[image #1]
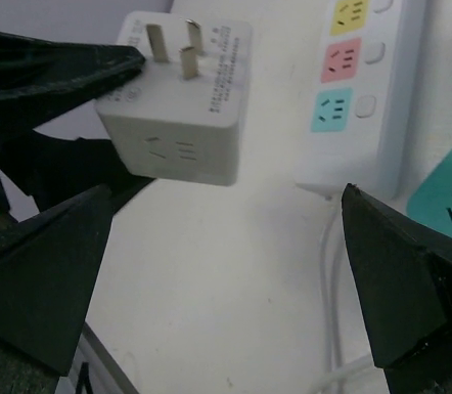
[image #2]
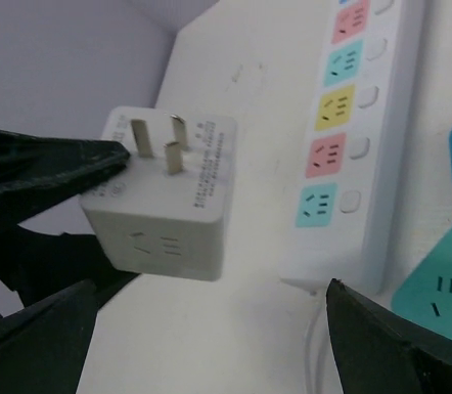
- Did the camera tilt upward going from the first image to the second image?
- yes
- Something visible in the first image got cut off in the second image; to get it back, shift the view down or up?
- down
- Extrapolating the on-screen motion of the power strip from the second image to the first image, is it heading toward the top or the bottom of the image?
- the top
